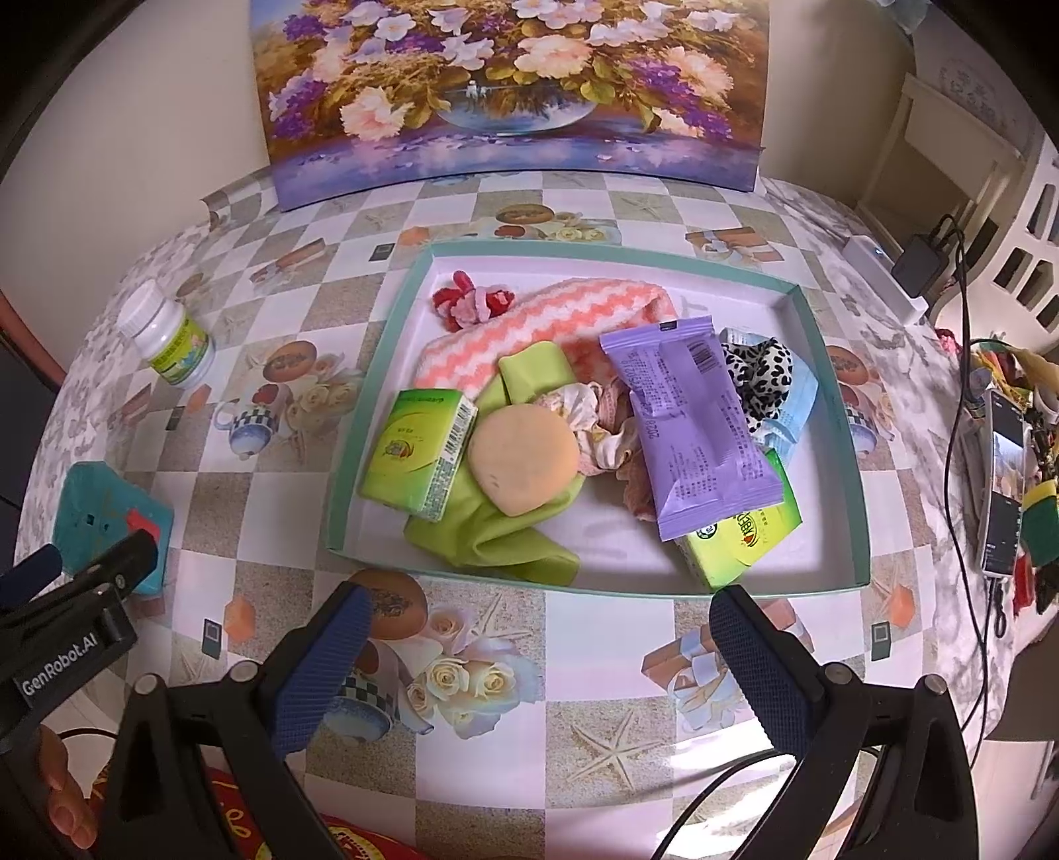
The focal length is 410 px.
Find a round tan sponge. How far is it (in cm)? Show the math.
Pixel: (523, 457)
Edges: (477, 482), (570, 428)
Size in the image = √((570 − 477)² + (482 − 428)²) = 108 px
Physical size ≈ 4.9 cm
Depth = focal length × physical size ÷ size in the image = 410 × 4.9 ÷ 108 = 18.6 cm
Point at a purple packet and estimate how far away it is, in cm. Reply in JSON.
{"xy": [702, 424], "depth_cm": 17.1}
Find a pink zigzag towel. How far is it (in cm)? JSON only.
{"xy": [596, 311], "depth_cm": 22.5}
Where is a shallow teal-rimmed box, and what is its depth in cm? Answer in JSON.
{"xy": [838, 424], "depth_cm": 21.0}
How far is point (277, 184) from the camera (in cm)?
34.5
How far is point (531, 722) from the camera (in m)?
0.174
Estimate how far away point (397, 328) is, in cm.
24.6
